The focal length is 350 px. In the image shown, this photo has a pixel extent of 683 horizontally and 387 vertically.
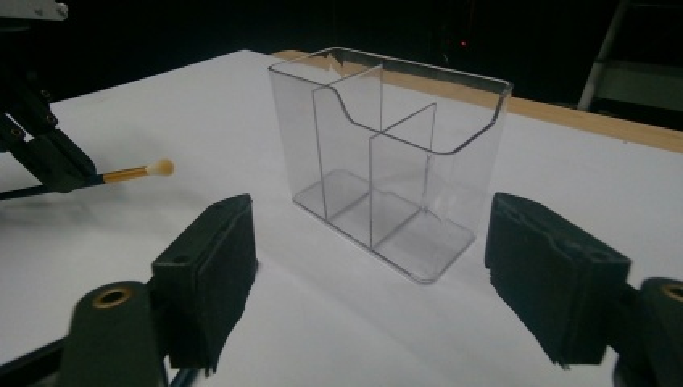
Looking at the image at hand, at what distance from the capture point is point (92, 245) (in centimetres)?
23.8

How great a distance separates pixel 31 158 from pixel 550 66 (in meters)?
1.878

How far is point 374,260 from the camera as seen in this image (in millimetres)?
216

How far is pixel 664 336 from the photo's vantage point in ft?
0.168

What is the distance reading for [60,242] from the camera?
243mm

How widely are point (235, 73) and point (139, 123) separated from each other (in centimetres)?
18.3

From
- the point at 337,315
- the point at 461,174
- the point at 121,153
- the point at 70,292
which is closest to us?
the point at 461,174

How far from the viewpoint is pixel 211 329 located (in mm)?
67

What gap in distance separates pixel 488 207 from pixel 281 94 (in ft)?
0.534

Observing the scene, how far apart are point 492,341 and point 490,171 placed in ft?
0.286

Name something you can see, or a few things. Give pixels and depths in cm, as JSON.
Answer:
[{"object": "organizer", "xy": [387, 152], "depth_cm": 16.7}]

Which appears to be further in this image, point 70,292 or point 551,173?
point 551,173

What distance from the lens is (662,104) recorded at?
50.83 inches

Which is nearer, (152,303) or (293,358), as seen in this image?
(152,303)

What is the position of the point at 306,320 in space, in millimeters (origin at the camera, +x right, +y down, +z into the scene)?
(-18, 66, 184)

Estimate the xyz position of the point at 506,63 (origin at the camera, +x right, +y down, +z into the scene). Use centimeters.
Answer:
(81.6, -64.1, 170.5)

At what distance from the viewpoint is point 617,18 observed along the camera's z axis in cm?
123.7

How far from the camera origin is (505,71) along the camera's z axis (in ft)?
5.695
